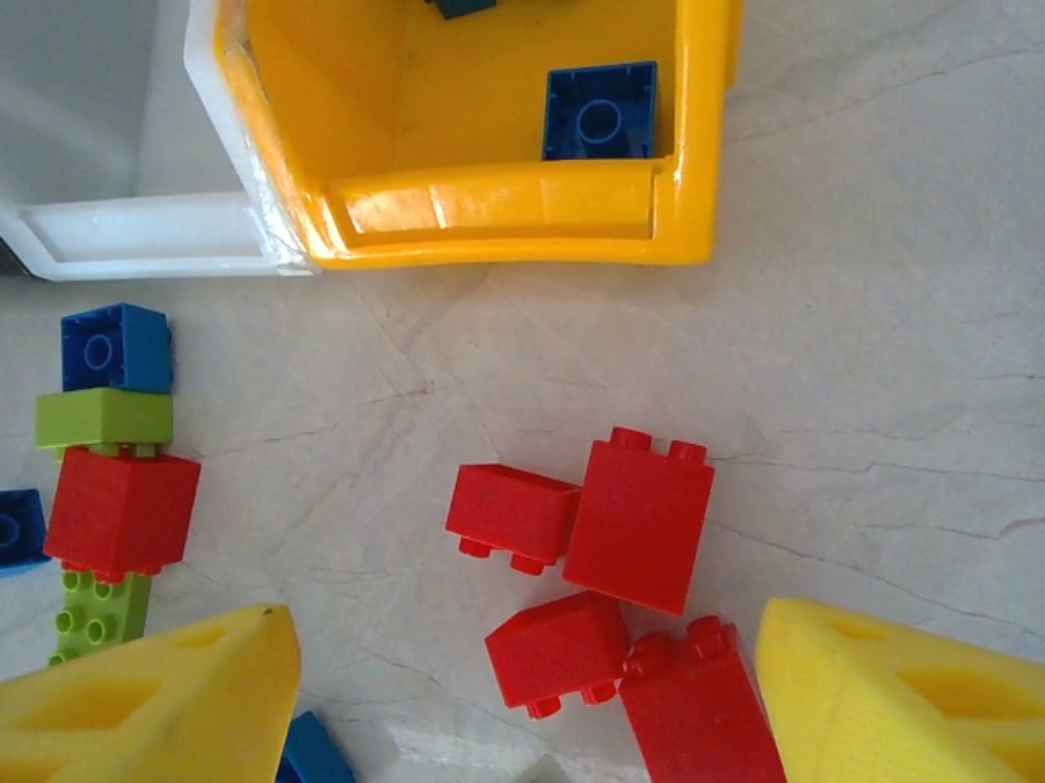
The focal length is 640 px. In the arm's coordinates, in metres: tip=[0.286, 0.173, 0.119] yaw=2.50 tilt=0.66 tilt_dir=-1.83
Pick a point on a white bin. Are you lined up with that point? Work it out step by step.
White bin: at (151, 207)
Going straight down, the gripper lands at: (606, 569)
Gap right in the image ≈ -0.141 m
Gap up in the image ≈ 0.112 m
Image right, in the arm's axes = (cos(yaw), sin(yaw)) = (cos(2.50), sin(2.50)) = (-0.801, 0.598)
Image up, in the arm's axes = (-sin(yaw), cos(yaw)) = (-0.598, -0.801)
Move = gap right × image right + gap up × image up = -0.141 × (-0.801, 0.598) + 0.112 × (-0.598, -0.801) = (0.046, -0.174) m
Target = tip + move = (0.286, 0.173) + (0.046, -0.174) = (0.332, -0.001) m
Length of the move = √(0.046² + (-0.174)²) = 0.180 m
Lined up (within 0.02 m)? 0.180 ≥ 0.02, so no
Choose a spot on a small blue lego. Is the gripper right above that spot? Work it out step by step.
Small blue lego: at (118, 343)
Going straight down, the gripper lands at: (606, 569)
Gap right in the image ≈ -0.182 m
Gap up in the image ≈ 0.076 m
Image right, in the arm's axes = (cos(yaw), sin(yaw)) = (cos(2.50), sin(2.50)) = (-0.801, 0.598)
Image up, in the arm's axes = (-sin(yaw), cos(yaw)) = (-0.598, -0.801)
Move = gap right × image right + gap up × image up = -0.182 × (-0.801, 0.598) + 0.076 × (-0.598, -0.801) = (0.100, -0.170) m
Target = tip + move = (0.286, 0.173) + (0.100, -0.170) = (0.386, 0.003) m
Length of the move = √(0.100² + (-0.170)²) = 0.197 m
Lined up (within 0.02 m)? 0.197 ≥ 0.02, so no
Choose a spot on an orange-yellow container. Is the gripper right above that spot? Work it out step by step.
Orange-yellow container: at (394, 118)
Going straight down, the gripper lands at: (606, 569)
Gap right in the image ≈ -0.072 m
Gap up in the image ≈ 0.150 m
Image right, in the arm's axes = (cos(yaw), sin(yaw)) = (cos(2.50), sin(2.50)) = (-0.801, 0.598)
Image up, in the arm's axes = (-sin(yaw), cos(yaw)) = (-0.598, -0.801)
Move = gap right × image right + gap up × image up = -0.072 × (-0.801, 0.598) + 0.150 × (-0.598, -0.801) = (-0.032, -0.163) m
Target = tip + move = (0.286, 0.173) + (-0.032, -0.163) = (0.254, 0.010) m
Length of the move = √((-0.032)² + (-0.163)²) = 0.166 m
Lined up (within 0.02 m)? 0.166 ≥ 0.02, so no
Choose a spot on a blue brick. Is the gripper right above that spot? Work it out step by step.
Blue brick: at (311, 741)
Going straight down, the gripper lands at: (606, 569)
Gap right in the image ≈ -0.102 m
Gap up in the image ≈ -0.060 m
Image right, in the arm's axes = (cos(yaw), sin(yaw)) = (cos(2.50), sin(2.50)) = (-0.801, 0.598)
Image up, in the arm's axes = (-sin(yaw), cos(yaw)) = (-0.598, -0.801)
Move = gap right × image right + gap up × image up = -0.102 × (-0.801, 0.598) + (-0.060) × (-0.598, -0.801) = (0.118, -0.013) m
Target = tip + move = (0.286, 0.173) + (0.118, -0.013) = (0.404, 0.160) m
Length of the move = √(0.118² + (-0.013)²) = 0.119 m
Lined up (within 0.02 m)? 0.119 ≥ 0.02, so no
